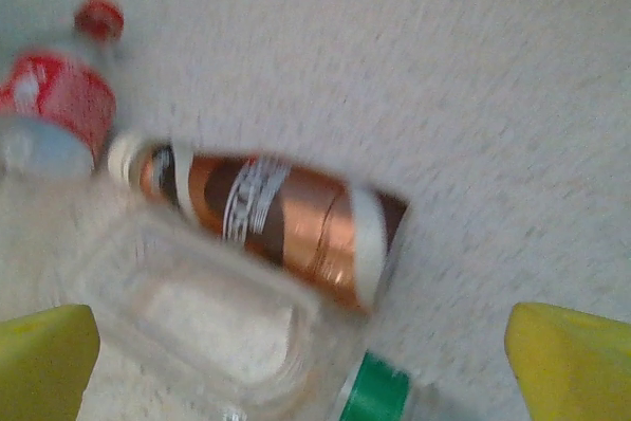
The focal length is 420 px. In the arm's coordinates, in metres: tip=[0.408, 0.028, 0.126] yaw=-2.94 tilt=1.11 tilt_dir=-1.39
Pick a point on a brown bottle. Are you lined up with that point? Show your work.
Brown bottle: at (273, 211)
Where the gripper would land if it went straight down: (293, 403)
Error right in the picture ~ -0.009 m
Error up in the picture ~ 0.065 m
Picture right, in the arm's axes = (cos(yaw), sin(yaw)) = (cos(-2.94), sin(-2.94)) = (-0.980, -0.200)
Picture up, in the arm's axes = (-sin(yaw), cos(yaw)) = (0.200, -0.980)
Move = error right * picture right + error up * picture up = -0.009 * (-0.980, -0.200) + 0.065 * (0.200, -0.980) = (0.022, -0.062) m
Target = tip + move = (0.408, 0.028) + (0.022, -0.062) = (0.430, -0.034) m
Length of the move = sqrt(0.022**2 + (-0.062)**2) = 0.066 m
Lined up (within 0.02 m)? 0.066 >= 0.02, so no
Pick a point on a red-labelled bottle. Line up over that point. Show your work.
Red-labelled bottle: at (51, 108)
Where the gripper would land if it went straight down: (293, 403)
Error right in the picture ~ -0.125 m
Error up in the picture ~ 0.126 m
Picture right, in the arm's axes = (cos(yaw), sin(yaw)) = (cos(-2.94), sin(-2.94)) = (-0.980, -0.200)
Picture up, in the arm's axes = (-sin(yaw), cos(yaw)) = (0.200, -0.980)
Move = error right * picture right + error up * picture up = -0.125 * (-0.980, -0.200) + 0.126 * (0.200, -0.980) = (0.148, -0.098) m
Target = tip + move = (0.408, 0.028) + (0.148, -0.098) = (0.556, -0.070) m
Length of the move = sqrt(0.148**2 + (-0.098)**2) = 0.178 m
Lined up before the move (within 0.02 m)? 0.178 >= 0.02, so no
